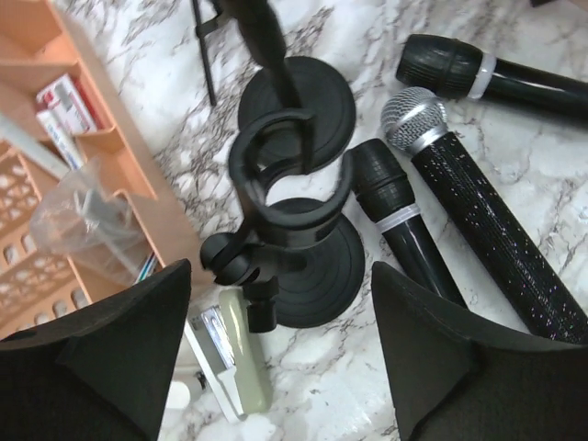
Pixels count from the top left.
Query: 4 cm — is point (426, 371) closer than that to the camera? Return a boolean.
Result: false
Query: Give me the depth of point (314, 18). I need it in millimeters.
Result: Looks like 345 mm.
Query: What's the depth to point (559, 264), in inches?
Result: Its depth is about 11.4 in.
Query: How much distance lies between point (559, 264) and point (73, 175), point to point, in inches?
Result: I get 14.2 in.
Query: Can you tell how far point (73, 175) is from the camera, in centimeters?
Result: The camera is 20.9 cm from point (73, 175).
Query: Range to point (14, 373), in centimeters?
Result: Roughly 5.7 cm from the viewpoint.
